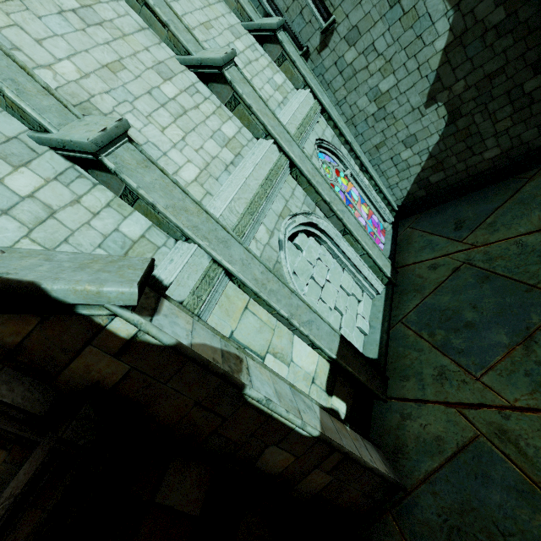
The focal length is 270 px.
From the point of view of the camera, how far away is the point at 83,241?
11.1 ft

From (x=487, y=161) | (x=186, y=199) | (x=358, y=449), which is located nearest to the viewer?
(x=186, y=199)

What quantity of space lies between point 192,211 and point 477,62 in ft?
25.9

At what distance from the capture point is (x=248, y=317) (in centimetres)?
457

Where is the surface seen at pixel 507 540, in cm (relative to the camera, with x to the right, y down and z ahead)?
(330, 376, 376)

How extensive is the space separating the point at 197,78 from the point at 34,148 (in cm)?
358

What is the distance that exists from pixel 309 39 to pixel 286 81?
1.18m

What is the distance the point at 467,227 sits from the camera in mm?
7668

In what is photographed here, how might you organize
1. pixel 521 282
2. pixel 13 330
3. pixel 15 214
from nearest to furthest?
pixel 13 330, pixel 15 214, pixel 521 282

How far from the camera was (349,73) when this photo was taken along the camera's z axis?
7.72 m

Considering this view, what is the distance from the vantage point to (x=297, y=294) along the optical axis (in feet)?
16.5

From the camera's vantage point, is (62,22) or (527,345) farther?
(527,345)

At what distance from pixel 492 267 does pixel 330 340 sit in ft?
14.6

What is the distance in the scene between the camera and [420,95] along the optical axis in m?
7.44

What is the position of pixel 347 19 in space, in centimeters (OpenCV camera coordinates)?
(196, -645, 694)

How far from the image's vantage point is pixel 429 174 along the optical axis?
8727mm

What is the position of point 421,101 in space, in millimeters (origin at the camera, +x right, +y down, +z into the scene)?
(4188, -4704, 7508)

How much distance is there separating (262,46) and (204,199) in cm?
575

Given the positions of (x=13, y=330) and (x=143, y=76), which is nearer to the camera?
(x=13, y=330)

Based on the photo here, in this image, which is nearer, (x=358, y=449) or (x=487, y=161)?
(x=358, y=449)

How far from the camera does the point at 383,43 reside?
6996mm

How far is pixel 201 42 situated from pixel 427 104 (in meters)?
6.10

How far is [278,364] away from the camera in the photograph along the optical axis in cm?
473
